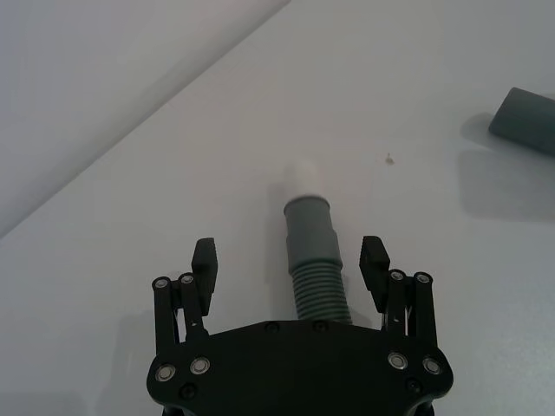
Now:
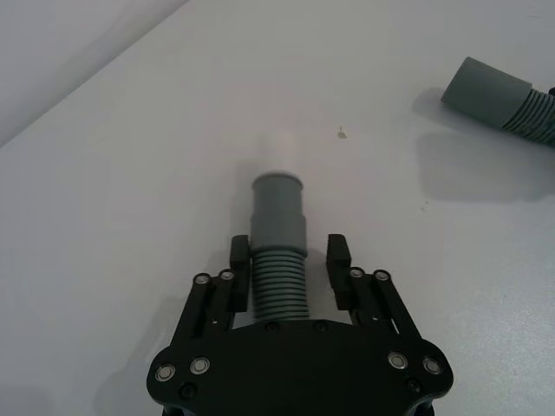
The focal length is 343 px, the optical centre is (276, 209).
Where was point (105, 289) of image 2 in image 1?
hidden
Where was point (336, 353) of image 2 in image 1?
on the gripper
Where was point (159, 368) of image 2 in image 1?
on the gripper
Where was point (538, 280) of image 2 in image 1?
out of view
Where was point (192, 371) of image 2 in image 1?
on the gripper
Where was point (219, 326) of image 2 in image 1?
on the gripper
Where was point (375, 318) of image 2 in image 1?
on the gripper
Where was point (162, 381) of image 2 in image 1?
on the gripper
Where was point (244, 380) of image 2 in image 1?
on the gripper
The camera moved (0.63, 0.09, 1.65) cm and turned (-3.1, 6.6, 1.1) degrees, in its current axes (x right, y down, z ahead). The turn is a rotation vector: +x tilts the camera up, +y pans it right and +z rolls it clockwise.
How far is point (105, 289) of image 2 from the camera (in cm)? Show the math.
In image 1: hidden, so can't triangulate
Depth by eye ≈ 16.2 cm
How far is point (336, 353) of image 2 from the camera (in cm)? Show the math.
In image 1: it moves with the camera, so can't triangulate
Depth by eye ≈ 11.1 cm
